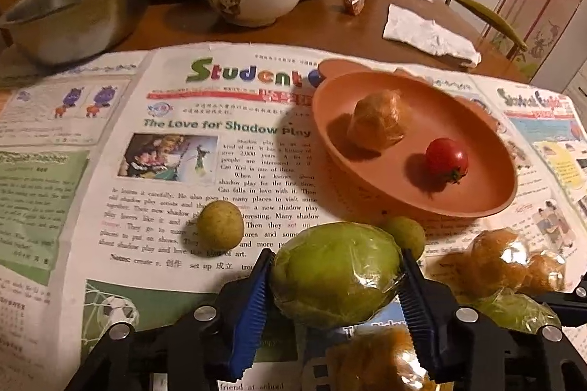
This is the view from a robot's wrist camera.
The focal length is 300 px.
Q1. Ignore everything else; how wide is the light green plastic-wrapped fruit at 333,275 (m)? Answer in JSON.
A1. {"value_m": 0.048}

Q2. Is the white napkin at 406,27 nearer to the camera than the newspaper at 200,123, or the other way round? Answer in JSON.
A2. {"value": "newspaper"}

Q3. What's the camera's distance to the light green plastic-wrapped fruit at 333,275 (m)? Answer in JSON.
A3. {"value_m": 0.094}

